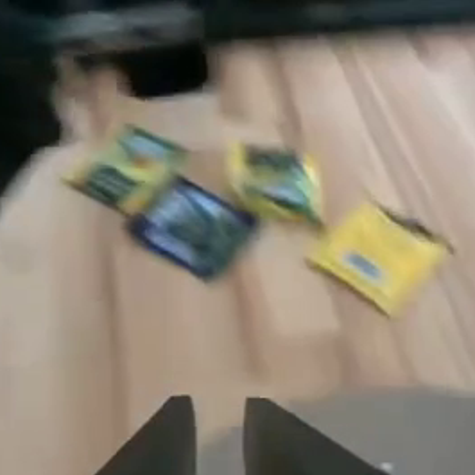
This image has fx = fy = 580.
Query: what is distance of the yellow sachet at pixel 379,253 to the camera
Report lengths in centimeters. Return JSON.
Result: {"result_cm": 38.2}
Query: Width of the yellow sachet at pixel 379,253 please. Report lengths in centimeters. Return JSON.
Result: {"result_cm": 6.5}
